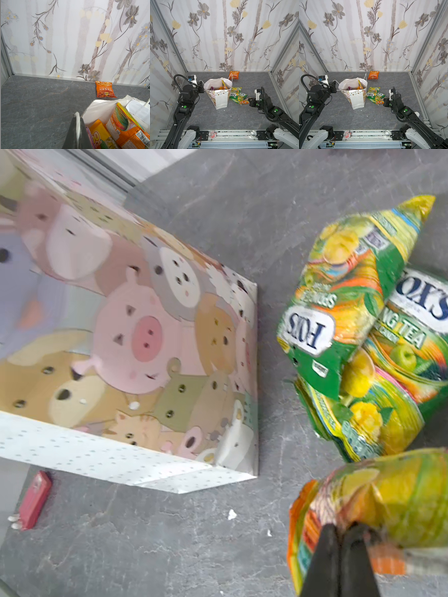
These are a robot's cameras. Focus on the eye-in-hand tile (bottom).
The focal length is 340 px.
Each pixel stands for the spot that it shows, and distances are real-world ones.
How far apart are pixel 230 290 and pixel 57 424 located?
0.593 ft

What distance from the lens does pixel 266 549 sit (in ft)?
1.00

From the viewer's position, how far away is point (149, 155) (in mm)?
771

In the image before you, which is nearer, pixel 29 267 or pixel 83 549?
pixel 29 267

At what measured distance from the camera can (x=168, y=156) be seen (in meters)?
0.76

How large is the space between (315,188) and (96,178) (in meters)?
0.60

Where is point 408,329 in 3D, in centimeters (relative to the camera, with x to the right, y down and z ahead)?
(12.5, -2.8, 20.9)

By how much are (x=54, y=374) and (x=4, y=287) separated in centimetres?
4.6

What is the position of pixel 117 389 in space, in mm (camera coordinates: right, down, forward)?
(-58, 8, 238)

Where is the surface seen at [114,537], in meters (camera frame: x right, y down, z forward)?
(-0.118, 0.182, 0.485)

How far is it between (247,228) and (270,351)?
187mm

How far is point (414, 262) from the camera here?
25.6 centimetres

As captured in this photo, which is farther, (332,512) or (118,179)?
(118,179)

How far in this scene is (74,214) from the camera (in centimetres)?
21.4

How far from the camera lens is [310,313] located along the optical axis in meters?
0.28

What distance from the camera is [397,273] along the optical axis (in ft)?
0.73

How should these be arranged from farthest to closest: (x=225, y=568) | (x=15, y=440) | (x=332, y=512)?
(x=225, y=568) → (x=15, y=440) → (x=332, y=512)

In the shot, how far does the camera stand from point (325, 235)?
30.3 cm

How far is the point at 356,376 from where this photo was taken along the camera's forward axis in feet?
0.76

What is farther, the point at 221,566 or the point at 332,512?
the point at 221,566

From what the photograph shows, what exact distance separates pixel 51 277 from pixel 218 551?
0.26 metres

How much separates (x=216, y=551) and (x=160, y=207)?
1.859 ft

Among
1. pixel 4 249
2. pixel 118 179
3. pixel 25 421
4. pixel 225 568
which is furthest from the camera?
pixel 118 179
